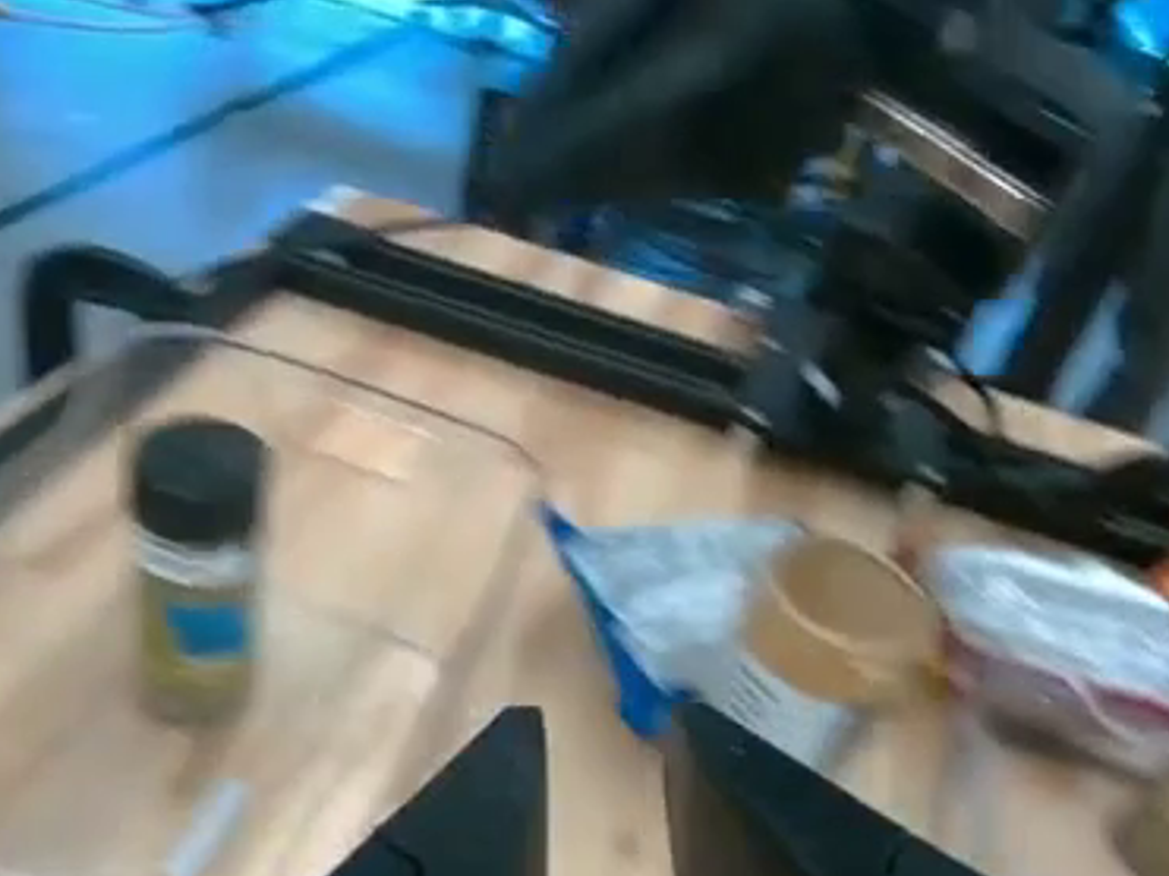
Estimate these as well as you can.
Estimate depth: the spice jar near (200, 455). Answer: 32.7 cm
What's the minimum gripper opening that fits around the spice jar near (200, 455)? Answer: 3.7 cm
